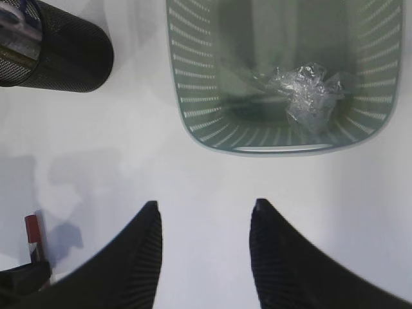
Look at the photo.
Find the distance between the plastic sheet at pixel 308,92 and the camera. Report lengths in centimetres.
Approximately 25.1 cm.

Q: distance between the plastic sheet at pixel 308,92 and the pen holder at pixel 59,48 in centimetres?
Approximately 21.5 cm.

Can you tell me whether the pen holder at pixel 59,48 or the spot at pixel 224,251 is closer to the camera?
The pen holder at pixel 59,48.

